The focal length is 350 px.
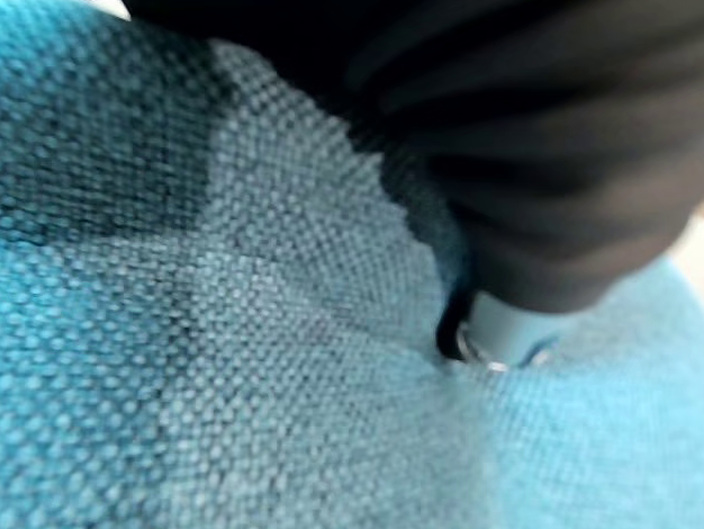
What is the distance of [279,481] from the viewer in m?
0.064

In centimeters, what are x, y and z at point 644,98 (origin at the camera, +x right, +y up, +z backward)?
(3.5, 2.0, -4.3)

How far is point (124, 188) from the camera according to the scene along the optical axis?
0.221ft

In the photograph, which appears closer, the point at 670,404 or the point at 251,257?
the point at 251,257

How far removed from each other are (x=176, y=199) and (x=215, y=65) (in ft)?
0.086

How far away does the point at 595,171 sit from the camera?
5.0cm

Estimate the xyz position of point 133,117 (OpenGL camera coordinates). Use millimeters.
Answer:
(-40, 27, -67)

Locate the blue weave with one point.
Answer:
(214,387)

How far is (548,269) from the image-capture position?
6.8 centimetres

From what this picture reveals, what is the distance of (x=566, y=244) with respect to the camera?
0.200 ft

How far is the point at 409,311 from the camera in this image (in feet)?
0.283

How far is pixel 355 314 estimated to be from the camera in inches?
3.21

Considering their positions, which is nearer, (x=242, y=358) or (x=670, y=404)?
(x=242, y=358)

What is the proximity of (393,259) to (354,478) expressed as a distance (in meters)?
0.048

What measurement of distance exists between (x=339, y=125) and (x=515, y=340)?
6.4 cm

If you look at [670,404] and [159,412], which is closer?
[159,412]

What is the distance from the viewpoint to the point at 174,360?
0.208ft
